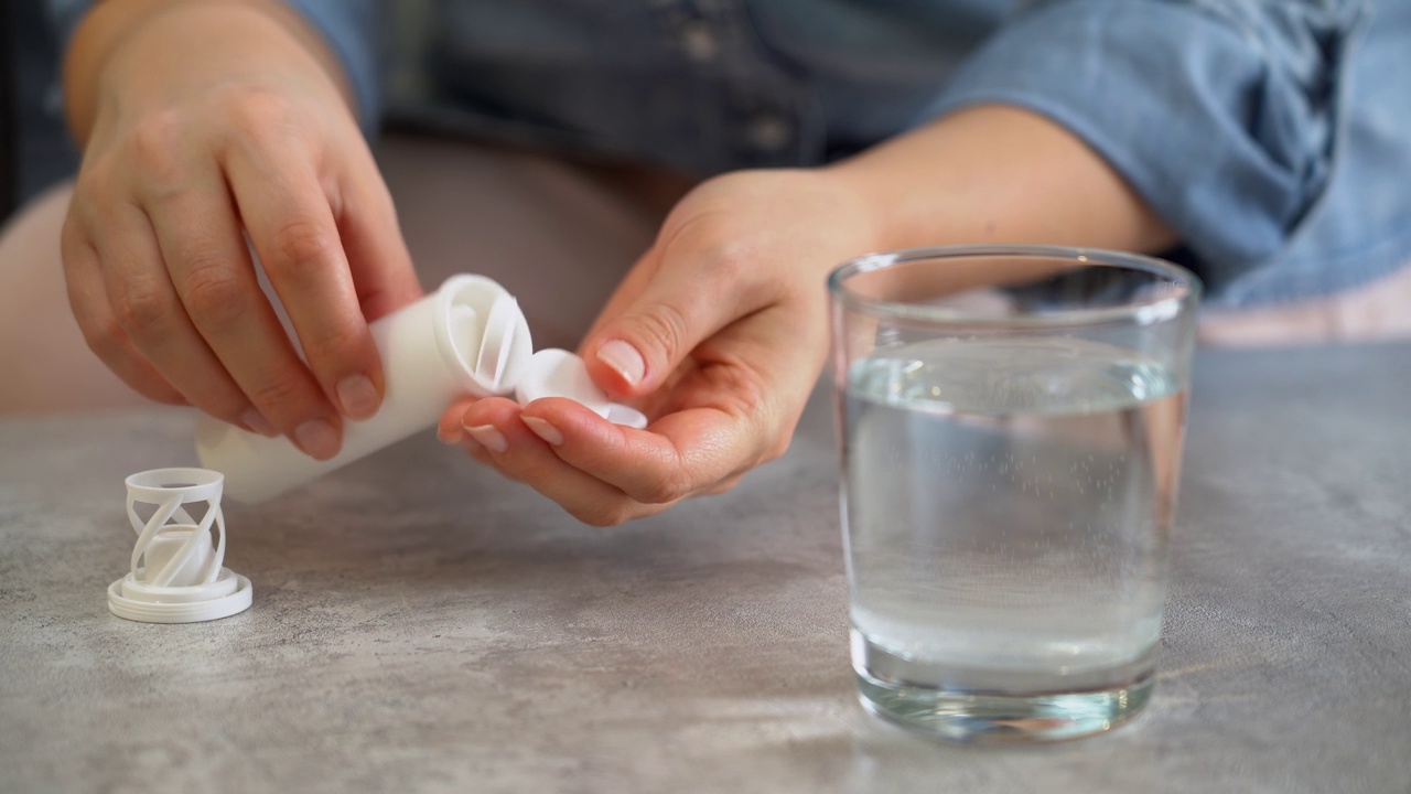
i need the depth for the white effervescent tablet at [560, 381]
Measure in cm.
49.7 cm

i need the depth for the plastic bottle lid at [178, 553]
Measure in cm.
48.3 cm

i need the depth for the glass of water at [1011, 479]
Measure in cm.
40.0 cm

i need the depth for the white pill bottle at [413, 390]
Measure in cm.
49.9 cm

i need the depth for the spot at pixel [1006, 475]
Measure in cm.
40.0 cm

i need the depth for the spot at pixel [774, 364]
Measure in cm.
52.8 cm

